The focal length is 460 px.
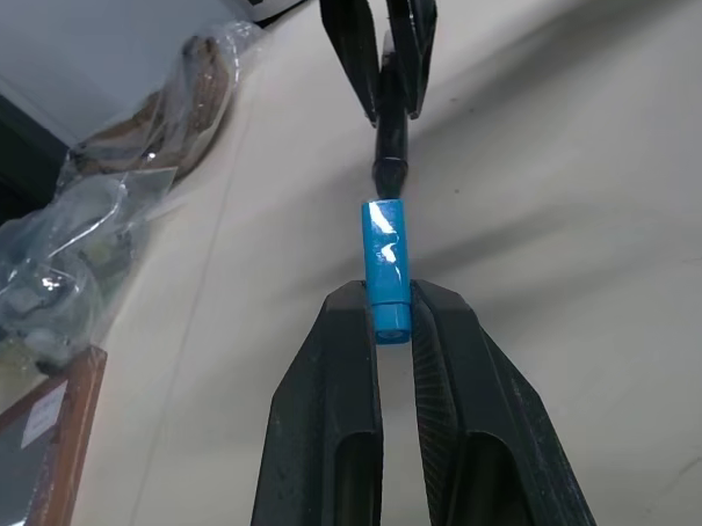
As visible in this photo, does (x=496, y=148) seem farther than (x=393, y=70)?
Yes

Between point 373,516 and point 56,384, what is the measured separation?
1.195 ft

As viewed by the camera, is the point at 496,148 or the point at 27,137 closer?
the point at 496,148

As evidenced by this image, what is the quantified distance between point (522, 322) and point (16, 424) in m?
0.372

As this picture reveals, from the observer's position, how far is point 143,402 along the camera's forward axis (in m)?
0.285

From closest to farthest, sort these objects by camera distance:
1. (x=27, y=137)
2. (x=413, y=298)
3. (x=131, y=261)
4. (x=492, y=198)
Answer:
1. (x=413, y=298)
2. (x=492, y=198)
3. (x=131, y=261)
4. (x=27, y=137)

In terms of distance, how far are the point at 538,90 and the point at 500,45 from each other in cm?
6.6

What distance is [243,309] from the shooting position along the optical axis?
11.05 inches

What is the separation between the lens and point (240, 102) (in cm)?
54.4

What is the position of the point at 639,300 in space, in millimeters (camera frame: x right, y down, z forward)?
(94, 12, 149)

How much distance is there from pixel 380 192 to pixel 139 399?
0.234m

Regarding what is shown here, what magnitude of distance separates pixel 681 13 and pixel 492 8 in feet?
0.445

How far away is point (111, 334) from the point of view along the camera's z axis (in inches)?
14.52

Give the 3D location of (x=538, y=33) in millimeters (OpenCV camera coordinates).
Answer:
(113, -139, 272)

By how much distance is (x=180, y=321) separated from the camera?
31.8 cm

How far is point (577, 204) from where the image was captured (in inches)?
7.29

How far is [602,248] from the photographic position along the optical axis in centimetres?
16.7

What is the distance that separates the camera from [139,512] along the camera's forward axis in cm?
22.7

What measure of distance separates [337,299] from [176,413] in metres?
0.209

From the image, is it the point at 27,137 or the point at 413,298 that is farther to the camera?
the point at 27,137

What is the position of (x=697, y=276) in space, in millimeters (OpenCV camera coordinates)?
(109, 4, 143)

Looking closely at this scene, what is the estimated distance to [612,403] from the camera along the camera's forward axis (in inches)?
5.34

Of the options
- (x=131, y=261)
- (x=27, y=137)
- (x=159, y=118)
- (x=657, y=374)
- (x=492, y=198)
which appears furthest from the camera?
(x=27, y=137)
